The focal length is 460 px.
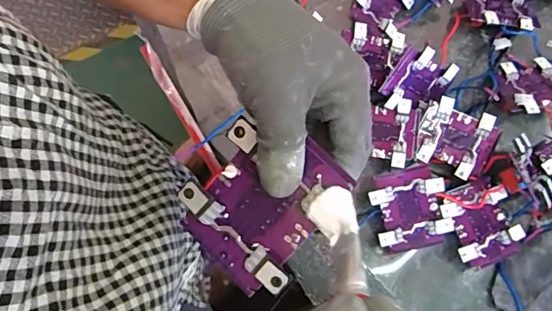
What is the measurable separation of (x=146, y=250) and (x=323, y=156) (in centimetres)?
12.0

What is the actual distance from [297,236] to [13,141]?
15.3cm

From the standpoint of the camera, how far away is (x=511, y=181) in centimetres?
54.3

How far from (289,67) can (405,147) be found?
380mm

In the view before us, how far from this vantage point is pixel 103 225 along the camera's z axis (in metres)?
0.27

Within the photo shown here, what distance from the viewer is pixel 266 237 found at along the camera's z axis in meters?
0.28

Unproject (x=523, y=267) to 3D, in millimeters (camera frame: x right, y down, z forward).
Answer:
(298, 135, 555)

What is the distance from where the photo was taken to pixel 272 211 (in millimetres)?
273

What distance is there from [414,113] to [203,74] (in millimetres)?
286

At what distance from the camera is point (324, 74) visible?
0.796ft

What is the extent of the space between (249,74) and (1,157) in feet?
0.38

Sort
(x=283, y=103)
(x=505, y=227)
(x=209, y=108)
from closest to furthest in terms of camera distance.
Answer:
(x=283, y=103)
(x=505, y=227)
(x=209, y=108)

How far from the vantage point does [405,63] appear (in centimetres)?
57.1

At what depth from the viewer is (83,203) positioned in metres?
0.24

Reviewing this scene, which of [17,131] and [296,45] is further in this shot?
[296,45]

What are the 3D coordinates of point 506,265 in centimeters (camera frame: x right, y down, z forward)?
(27.8, 13.3, 55.7)

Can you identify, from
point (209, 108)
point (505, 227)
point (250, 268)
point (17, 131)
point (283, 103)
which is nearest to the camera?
point (17, 131)

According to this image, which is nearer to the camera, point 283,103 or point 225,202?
point 283,103

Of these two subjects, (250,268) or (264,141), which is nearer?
(264,141)

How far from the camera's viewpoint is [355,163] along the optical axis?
0.26m

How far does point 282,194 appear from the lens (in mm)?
257

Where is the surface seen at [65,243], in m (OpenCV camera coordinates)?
(-0.102, 0.042, 0.225)

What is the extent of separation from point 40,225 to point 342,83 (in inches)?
6.32
